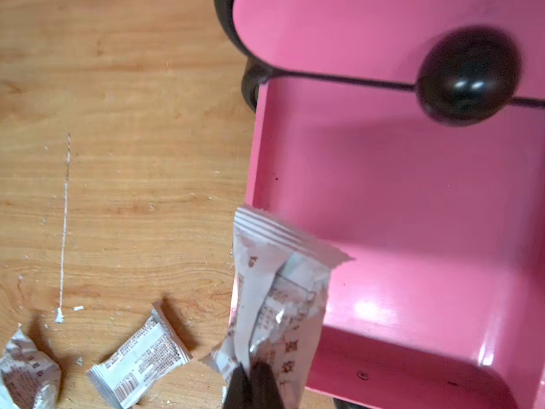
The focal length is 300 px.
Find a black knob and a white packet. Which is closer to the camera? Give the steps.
Black knob: pixel (467, 80), depth ≈ 9.8 cm
White packet: pixel (24, 382), depth ≈ 24.3 cm
Depths: 9.8 < 24.3
Closer to the camera: black knob
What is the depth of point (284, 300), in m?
0.088
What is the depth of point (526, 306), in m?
0.170
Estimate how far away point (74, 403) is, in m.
0.260
